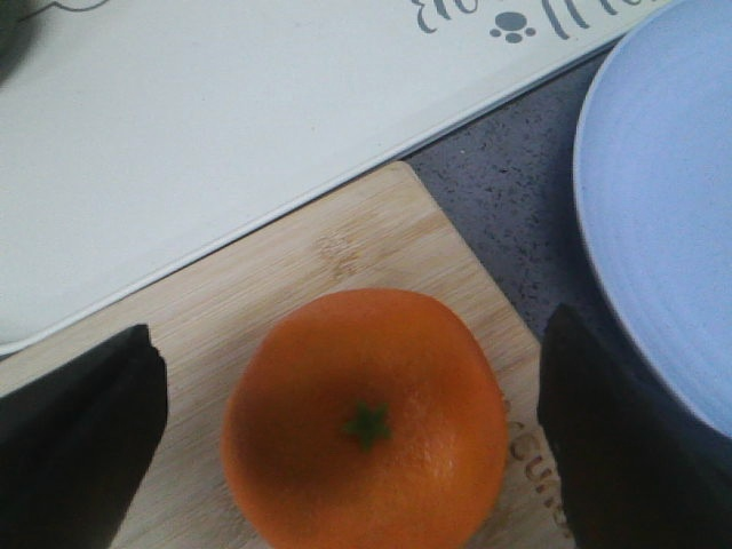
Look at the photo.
Input: How far away from the viewer does the surface at (440, 333) sit in inches?
Output: Maybe 5.6 in.
Input: I want to know how far the surface at (714, 32) is from the camera. Measure in inches.
Output: The depth is 9.6 in.
Input: Which one's nearer, the surface at (707, 361) or the surface at (156, 90)?
Output: The surface at (707, 361) is closest.
Input: Give me the depth of the surface at (182, 121). Measure in inches.
Output: Its depth is about 9.8 in.
Input: Can you tell how far the surface at (439, 57) is from the camera in inches?
Output: The depth is 10.2 in.
Input: what is distance of the surface at (395, 318) to the camera
Measure in inches.
Output: About 5.6 in.
Input: need distance the surface at (439, 57) to the surface at (182, 121)
Measure in inches.
Output: About 4.7 in, straight-line.
